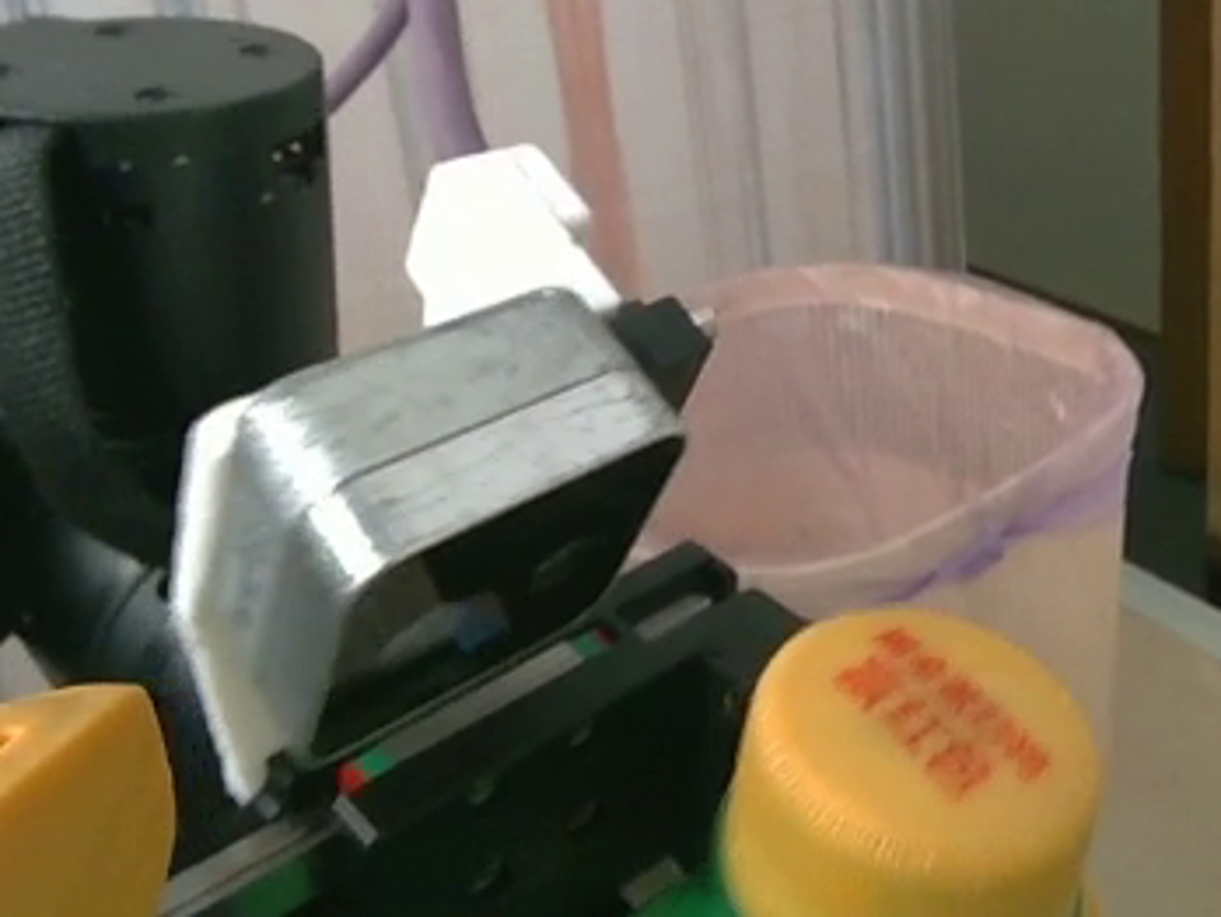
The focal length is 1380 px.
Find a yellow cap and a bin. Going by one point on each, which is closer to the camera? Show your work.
Yellow cap: pixel (918, 771), depth ≈ 11.1 cm
Bin: pixel (911, 439), depth ≈ 71.0 cm
Compare the depths: 11.1 < 71.0
Answer: yellow cap
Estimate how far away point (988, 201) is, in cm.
316.0
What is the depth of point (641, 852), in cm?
19.4
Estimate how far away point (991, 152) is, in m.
3.095
